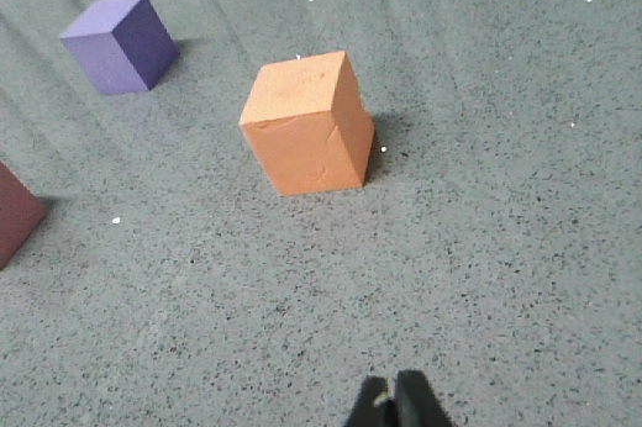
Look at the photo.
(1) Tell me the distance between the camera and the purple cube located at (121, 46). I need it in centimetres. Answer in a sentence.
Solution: The purple cube located at (121, 46) lies at roughly 52.3 centimetres from the camera.
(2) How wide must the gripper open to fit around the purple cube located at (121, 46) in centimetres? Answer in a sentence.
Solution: From the image, the width of the purple cube located at (121, 46) is estimated at 8.4 centimetres.
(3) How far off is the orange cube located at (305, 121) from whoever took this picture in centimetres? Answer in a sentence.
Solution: The orange cube located at (305, 121) sits 35.6 centimetres from the camera.
